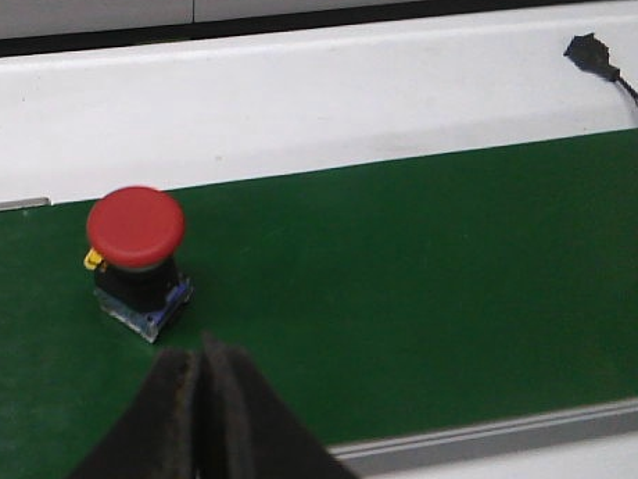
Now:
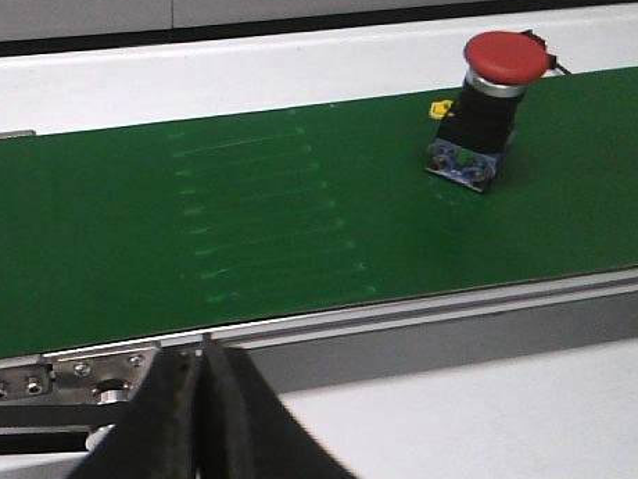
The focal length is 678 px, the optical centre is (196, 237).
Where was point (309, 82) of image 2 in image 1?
[344, 94]
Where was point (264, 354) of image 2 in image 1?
hidden
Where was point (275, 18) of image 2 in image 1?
[307, 12]
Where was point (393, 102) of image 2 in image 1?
[441, 161]
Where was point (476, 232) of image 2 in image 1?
[528, 341]
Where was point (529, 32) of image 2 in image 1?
[589, 32]
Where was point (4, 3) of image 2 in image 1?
[8, 3]
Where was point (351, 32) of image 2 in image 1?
[391, 27]
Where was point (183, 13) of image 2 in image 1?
[207, 8]
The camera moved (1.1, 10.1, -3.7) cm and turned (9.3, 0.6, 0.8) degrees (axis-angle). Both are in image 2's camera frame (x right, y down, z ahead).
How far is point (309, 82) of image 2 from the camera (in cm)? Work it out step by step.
In image 1: (344, 94)
Lens distortion: small
Without the rotation = (344, 94) rotated by (-9.3, -0.6, -0.8) degrees = (332, 204)
Shift in y = 204 - 82 = 122 px
Pixels from centre = 204 - 237 = -33 px
Depth = (focal length * move down - pixels from centre * move ahead) / shift = (678 * 10.1 - (-33) * (-3.7)) / 122 = (6847.8 - 122.1) / 122 = 6725.7 / 122 = 55.1 cm
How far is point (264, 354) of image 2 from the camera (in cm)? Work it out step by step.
In image 1: hidden, so can't triangulate
Depth ≈ 33.4 cm
